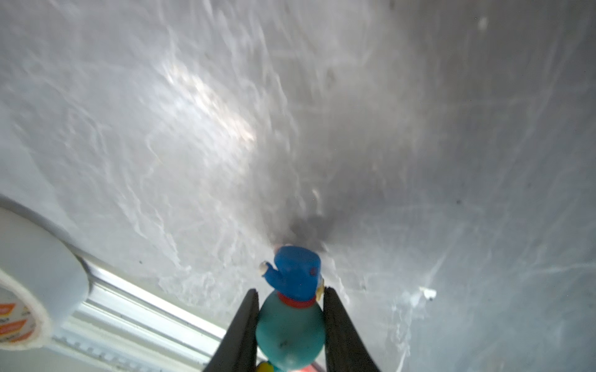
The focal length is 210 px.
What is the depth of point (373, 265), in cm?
11.8
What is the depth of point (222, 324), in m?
0.158
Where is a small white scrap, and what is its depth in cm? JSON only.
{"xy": [429, 293], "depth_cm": 12.7}
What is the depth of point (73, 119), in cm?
8.7
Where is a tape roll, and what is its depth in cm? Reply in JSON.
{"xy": [44, 282], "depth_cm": 11.2}
